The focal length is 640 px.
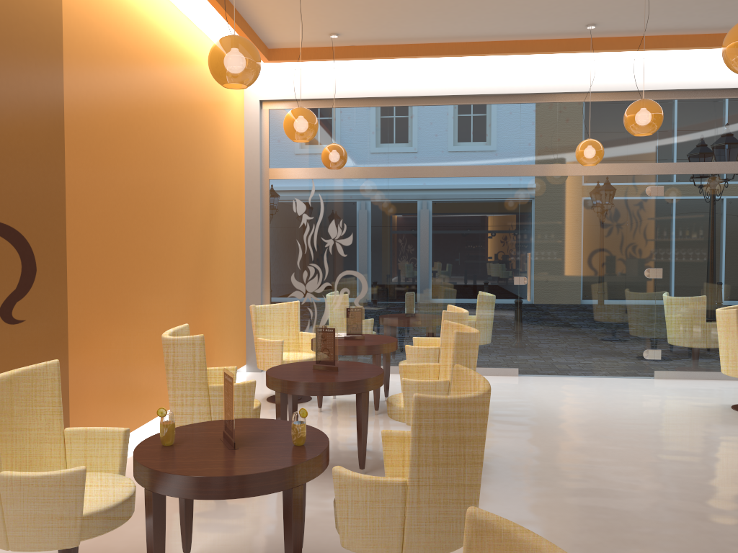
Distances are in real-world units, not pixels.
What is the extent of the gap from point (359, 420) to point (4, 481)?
2355 mm

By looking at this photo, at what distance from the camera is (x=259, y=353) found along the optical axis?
6.55 metres

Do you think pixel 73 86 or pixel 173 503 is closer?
pixel 173 503

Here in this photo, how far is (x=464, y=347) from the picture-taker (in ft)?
14.4

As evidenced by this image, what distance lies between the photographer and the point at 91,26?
4553 mm

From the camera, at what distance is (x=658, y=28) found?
22.9 feet

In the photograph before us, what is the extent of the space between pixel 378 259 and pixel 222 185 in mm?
2148

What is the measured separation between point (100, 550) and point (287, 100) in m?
6.09

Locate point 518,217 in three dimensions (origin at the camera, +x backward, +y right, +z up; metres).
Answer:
(-7.95, 1.86, 0.74)

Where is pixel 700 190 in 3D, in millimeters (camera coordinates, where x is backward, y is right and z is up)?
(-7721, 4001, 1040)

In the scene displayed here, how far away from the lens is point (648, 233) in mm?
7799

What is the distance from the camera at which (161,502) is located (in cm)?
261

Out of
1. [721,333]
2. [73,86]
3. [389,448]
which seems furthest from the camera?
[721,333]

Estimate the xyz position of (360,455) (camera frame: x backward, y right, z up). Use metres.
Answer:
(-4.45, -0.06, -1.25)

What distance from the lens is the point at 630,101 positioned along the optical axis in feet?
25.5

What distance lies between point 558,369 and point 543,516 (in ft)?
14.6

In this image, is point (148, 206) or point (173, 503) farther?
point (148, 206)

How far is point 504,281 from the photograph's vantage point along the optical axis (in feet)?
26.3

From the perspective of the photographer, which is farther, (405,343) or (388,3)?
(405,343)

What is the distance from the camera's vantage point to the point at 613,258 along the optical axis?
7855 mm

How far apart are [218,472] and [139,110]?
3.73 meters

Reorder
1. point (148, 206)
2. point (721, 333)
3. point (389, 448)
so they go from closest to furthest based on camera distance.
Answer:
point (389, 448) < point (148, 206) < point (721, 333)

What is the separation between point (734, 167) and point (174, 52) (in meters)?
6.47
